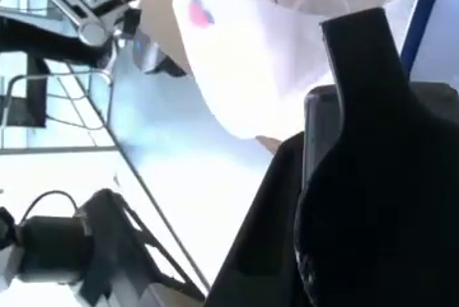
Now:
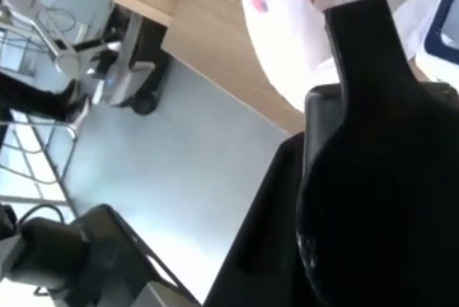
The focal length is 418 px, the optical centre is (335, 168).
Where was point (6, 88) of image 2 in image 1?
[37, 40]
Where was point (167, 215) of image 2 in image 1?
[205, 159]
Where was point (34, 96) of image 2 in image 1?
[65, 44]
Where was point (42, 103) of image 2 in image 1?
[73, 52]
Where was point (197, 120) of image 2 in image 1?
hidden
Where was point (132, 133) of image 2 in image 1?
[161, 75]
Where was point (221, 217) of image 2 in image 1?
[255, 160]
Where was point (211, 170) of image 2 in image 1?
hidden
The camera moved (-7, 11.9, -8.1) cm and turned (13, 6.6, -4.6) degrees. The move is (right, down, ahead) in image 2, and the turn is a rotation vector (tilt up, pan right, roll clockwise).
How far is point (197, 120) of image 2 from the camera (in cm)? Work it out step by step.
Same point in image 1: hidden, so can't triangulate
Depth by eye ≈ 205.9 cm
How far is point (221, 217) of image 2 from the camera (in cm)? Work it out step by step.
Same point in image 1: (255, 160)
Lens distortion: small
Corrected for the turn = (255, 160) rotated by (-13, -6.6, 4.6) degrees = (198, 248)
Parallax in y = 248 - 217 = 31 px
Pixels from centre = 248 - 168 = 80 px
Depth = (focal length · move down - pixels from centre · move ahead) / parallax = (418 · 11.9 - 80 · (-8.1)) / 31 = (4974.2 - (-648)) / 31 = 5622.2 / 31 = 181.4 cm
